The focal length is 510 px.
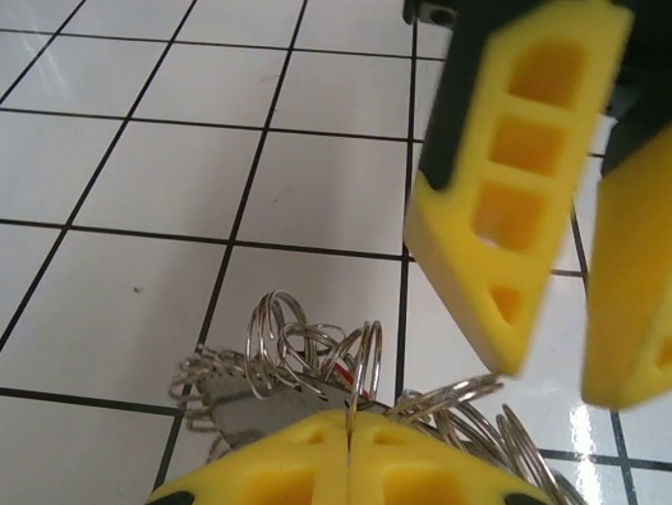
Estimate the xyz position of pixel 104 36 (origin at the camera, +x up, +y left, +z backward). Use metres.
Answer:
(0.181, 0.195, -0.423)

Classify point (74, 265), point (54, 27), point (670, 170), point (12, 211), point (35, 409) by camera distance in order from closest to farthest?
point (670, 170)
point (35, 409)
point (74, 265)
point (12, 211)
point (54, 27)

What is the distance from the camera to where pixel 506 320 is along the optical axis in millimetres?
86

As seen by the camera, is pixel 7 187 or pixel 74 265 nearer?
pixel 74 265

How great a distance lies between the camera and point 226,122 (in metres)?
0.357

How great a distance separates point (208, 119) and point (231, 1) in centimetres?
16.6

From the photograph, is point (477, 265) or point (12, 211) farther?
point (12, 211)

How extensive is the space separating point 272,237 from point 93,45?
0.259m

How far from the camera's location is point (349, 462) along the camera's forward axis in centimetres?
7.2

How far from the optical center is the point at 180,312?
0.871 feet

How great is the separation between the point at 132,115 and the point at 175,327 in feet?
0.596

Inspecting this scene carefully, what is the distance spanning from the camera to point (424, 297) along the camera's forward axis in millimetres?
270

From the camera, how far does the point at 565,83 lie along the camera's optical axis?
0.269ft

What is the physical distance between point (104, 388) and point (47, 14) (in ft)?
1.214

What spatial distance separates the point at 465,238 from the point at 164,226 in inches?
9.78

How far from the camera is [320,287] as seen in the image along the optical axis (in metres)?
0.274

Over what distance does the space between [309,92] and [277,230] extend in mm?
133

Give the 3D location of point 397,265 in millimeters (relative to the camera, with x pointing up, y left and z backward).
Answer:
(-7, -35, -283)

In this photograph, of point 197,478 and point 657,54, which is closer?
point 197,478

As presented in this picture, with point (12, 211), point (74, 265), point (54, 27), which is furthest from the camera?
point (54, 27)

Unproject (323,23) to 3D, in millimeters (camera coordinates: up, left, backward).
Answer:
(197, 10, -435)

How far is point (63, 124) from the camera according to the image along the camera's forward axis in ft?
1.167

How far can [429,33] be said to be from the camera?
42.5cm
